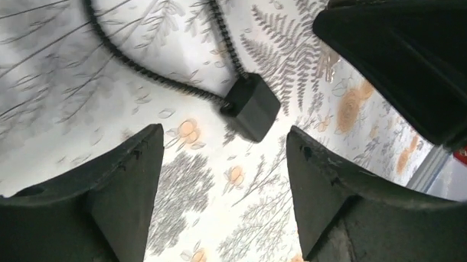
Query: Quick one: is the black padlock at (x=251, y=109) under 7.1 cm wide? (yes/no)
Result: yes
